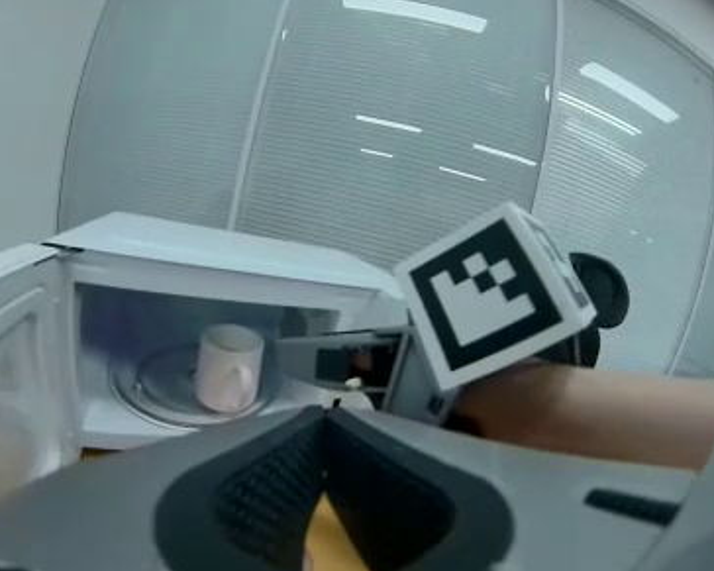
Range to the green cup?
No green cup in view.

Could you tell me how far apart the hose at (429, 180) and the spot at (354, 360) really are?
Hose not visible.

